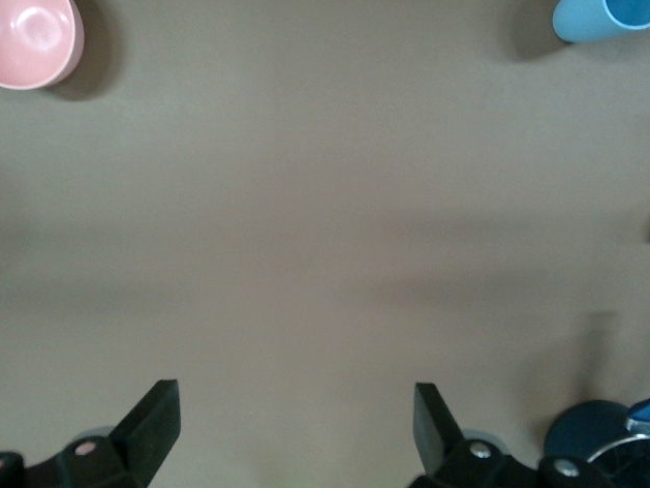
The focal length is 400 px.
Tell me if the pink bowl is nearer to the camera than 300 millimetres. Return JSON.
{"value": false}
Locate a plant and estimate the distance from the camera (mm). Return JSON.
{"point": null, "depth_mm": null}
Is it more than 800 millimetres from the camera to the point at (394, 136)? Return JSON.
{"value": false}
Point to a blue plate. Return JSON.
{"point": null}
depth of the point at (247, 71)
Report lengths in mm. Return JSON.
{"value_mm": 481}
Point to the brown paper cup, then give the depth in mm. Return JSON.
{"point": null, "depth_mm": null}
